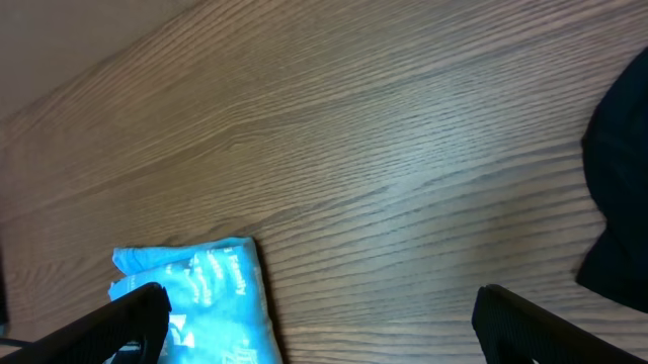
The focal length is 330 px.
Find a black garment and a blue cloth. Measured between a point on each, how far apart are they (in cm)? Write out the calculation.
Black garment: pixel (613, 273), depth ≈ 23.0 cm
Blue cloth: pixel (208, 273), depth ≈ 33.5 cm
Difference across the image ≈ 32.3 cm
Depth difference = 33.5 − 23.0 = 10.5 cm
Straight-line distance = √(difference across the image² + depth difference²) = √(32.3² + 10.5²) = 34.0 cm
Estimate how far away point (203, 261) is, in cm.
33.6
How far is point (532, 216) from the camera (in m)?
0.252
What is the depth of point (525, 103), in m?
0.253
